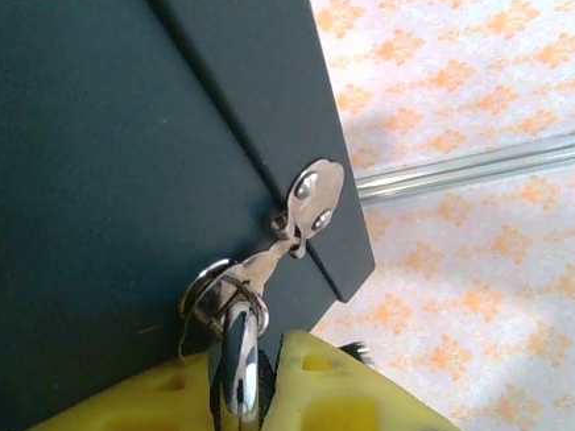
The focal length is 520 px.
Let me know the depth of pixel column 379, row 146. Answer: 30.4 in.
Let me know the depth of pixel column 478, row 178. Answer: 32.3 in.
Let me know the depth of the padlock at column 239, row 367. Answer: 2.9 in.
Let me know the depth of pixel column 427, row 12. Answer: 22.1 in.
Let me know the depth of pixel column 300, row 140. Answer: 3.8 in.
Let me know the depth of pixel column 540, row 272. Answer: 29.8 in.
